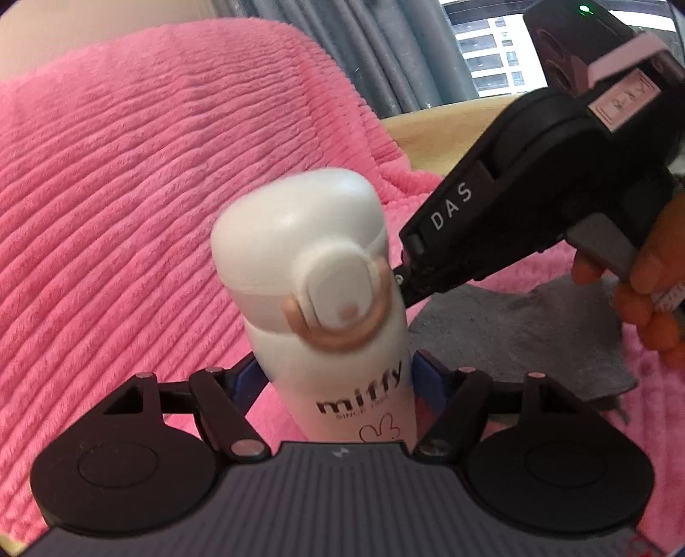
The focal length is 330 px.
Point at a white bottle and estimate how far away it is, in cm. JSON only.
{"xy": [300, 248], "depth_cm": 8.8}
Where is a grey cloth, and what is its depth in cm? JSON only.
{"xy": [560, 329], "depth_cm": 17.9}
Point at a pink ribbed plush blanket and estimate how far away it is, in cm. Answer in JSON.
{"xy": [127, 144], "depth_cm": 22.3}
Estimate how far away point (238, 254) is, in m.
0.09
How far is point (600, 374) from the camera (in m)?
0.14
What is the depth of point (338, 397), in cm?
11.3
